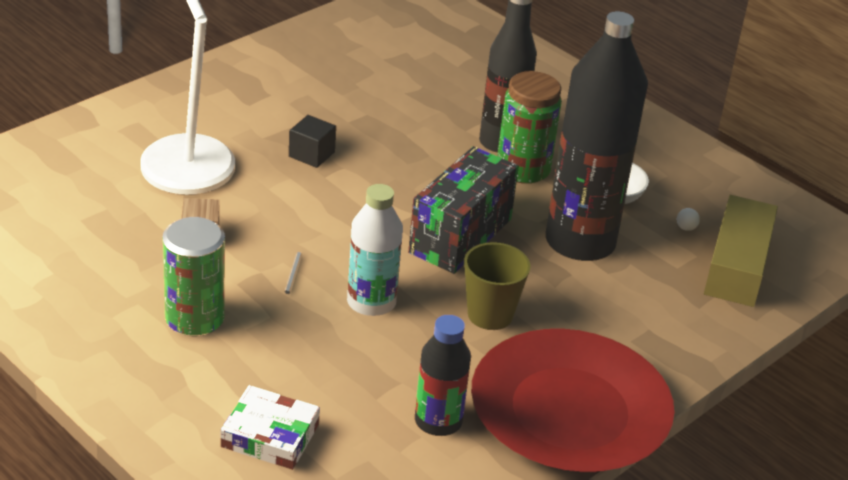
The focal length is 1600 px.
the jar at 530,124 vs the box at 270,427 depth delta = 35 cm
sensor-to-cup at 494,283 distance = 176 cm
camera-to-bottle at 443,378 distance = 162 cm
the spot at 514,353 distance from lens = 176 cm
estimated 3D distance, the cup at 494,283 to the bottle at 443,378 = 17 cm
